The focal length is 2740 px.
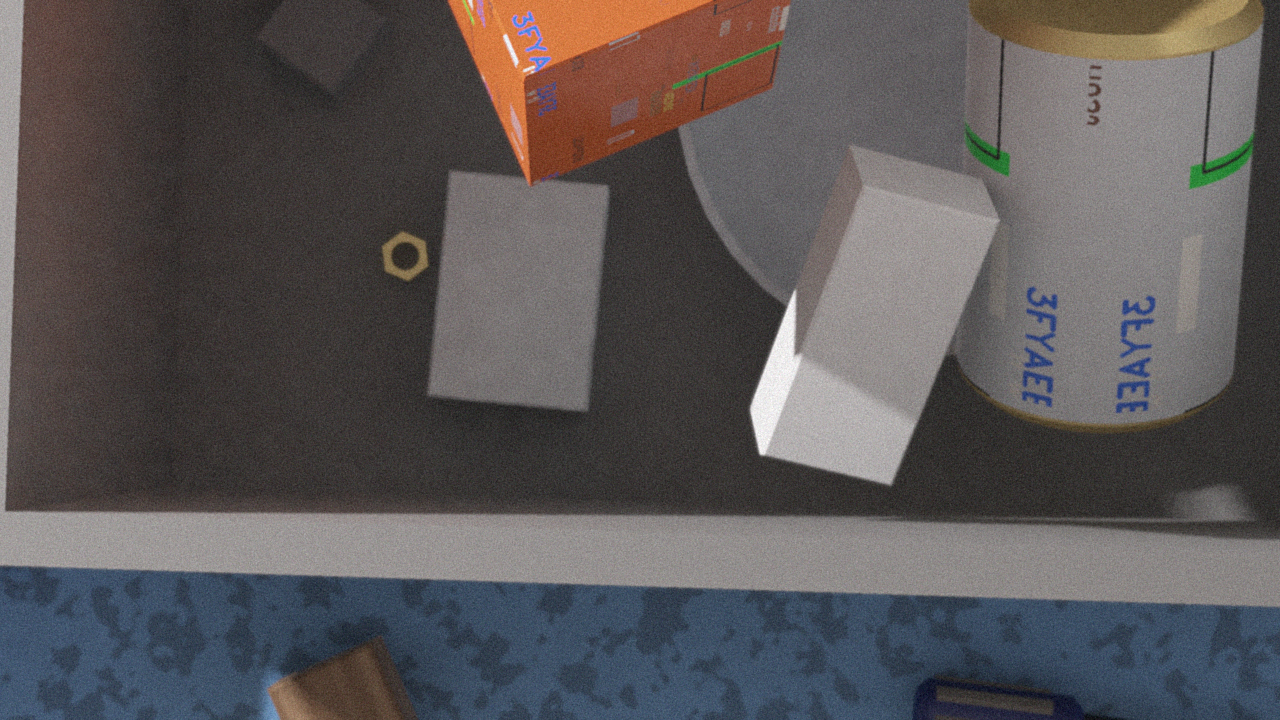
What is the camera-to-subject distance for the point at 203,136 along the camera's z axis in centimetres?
82.7

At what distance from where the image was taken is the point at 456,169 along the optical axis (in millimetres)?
827

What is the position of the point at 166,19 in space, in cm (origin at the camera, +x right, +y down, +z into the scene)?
(-13.7, -9.8, 79.0)

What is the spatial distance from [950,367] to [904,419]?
0.124 metres

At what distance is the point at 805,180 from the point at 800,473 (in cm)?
8.8

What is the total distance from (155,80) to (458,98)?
0.320 ft

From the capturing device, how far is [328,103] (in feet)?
2.714

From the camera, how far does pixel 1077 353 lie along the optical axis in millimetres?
701

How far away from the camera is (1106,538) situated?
0.657 meters

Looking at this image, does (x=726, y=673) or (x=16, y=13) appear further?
(x=726, y=673)

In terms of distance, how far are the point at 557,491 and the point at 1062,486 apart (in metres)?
0.152

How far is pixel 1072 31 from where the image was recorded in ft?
2.193

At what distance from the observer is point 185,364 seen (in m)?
0.826

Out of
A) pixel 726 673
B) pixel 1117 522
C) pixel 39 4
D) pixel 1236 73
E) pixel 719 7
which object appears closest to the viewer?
pixel 719 7

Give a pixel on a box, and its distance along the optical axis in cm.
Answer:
[518, 291], 79.0 cm

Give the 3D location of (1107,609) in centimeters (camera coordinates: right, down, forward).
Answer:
(14.1, 7.5, 82.7)

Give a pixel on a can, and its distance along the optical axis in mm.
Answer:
(1109,205), 681 mm

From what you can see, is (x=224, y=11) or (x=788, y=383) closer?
(x=788, y=383)

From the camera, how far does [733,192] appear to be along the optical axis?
797mm
